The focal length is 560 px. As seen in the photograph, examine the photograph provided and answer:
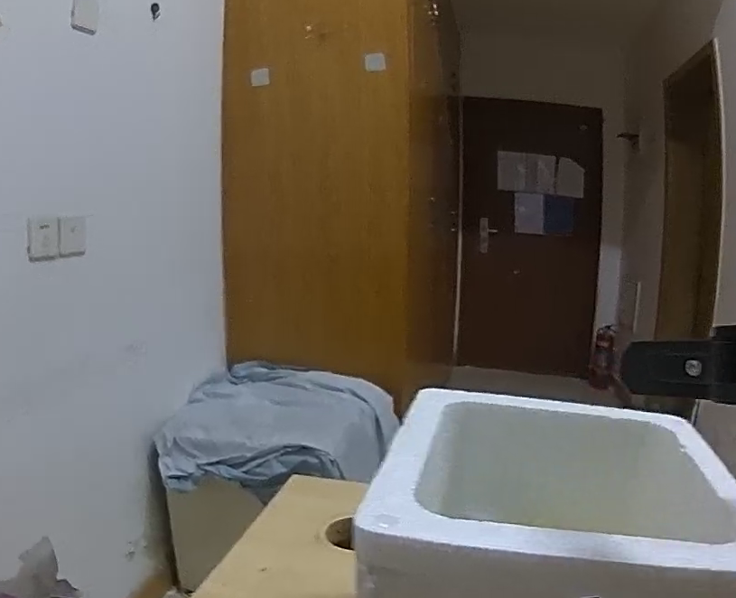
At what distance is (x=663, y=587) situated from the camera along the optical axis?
0.153m

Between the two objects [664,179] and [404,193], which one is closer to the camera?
[404,193]

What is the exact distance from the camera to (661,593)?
15.3cm

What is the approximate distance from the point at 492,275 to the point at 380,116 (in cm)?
264.1

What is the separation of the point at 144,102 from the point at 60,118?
0.326m

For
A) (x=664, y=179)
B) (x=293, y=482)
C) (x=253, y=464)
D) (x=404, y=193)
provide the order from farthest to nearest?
1. (x=664, y=179)
2. (x=404, y=193)
3. (x=253, y=464)
4. (x=293, y=482)

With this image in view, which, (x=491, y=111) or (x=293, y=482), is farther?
(x=491, y=111)

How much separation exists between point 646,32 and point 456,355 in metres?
2.774

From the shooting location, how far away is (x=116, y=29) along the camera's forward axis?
114.8 cm

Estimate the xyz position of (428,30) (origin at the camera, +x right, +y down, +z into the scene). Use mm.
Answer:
(253, -1097, 2049)

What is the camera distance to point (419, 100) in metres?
1.817

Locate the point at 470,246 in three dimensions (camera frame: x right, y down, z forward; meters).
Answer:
(0.753, -0.410, 4.099)

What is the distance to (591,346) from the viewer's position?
12.953 ft

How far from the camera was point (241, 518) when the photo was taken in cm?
128.0

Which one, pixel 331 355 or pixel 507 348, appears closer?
pixel 331 355

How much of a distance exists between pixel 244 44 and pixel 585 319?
317.5 cm

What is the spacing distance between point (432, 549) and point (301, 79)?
1685 millimetres

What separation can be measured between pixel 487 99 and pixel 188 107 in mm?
2965

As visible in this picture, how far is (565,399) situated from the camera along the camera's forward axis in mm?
3437

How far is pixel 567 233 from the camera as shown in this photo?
3929 mm

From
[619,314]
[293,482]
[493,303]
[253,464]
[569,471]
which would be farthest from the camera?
[493,303]

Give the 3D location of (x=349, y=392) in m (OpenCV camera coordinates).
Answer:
(-0.052, 0.271, 1.596)

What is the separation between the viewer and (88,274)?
1124 mm
